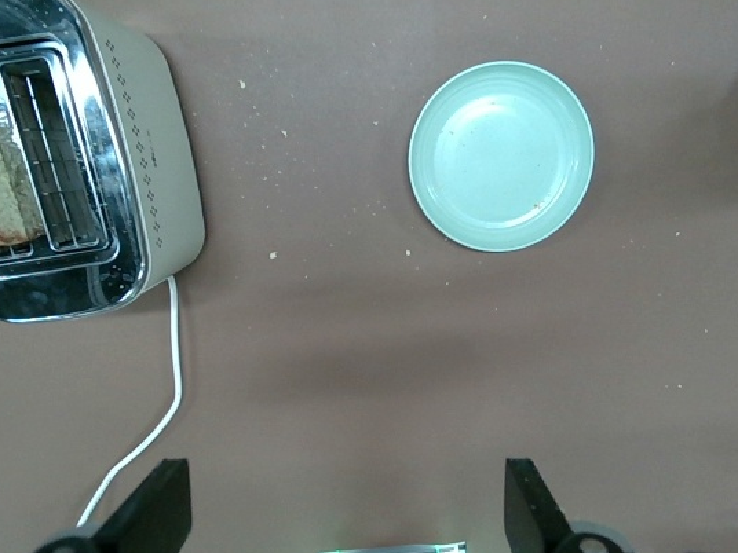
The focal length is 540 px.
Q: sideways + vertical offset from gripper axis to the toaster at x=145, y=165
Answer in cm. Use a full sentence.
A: In the gripper's own frame, pointing the fingers straight at the toaster at x=145, y=165 calls for a shift of 18.3 cm left and 12.2 cm up.
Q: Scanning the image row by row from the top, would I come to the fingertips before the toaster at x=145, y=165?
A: No.
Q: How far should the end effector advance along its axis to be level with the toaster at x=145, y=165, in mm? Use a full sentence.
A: Along where the gripper points, the separation between its tips and the toaster at x=145, y=165 is 278 mm.
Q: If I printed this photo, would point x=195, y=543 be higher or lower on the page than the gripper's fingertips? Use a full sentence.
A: In the photo, point x=195, y=543 appears lower than the gripper's fingertips.
